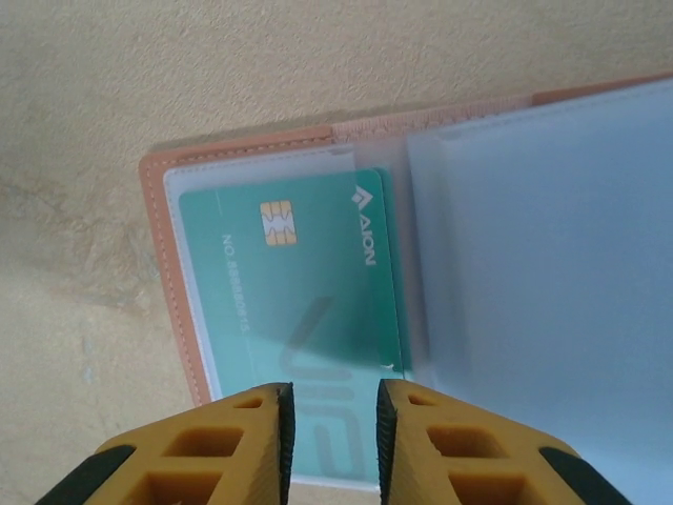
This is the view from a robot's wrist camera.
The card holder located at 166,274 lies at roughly 5.1 inches from the camera.
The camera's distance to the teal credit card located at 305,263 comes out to 4.1 inches.
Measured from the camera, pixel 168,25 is 4.2 inches away.
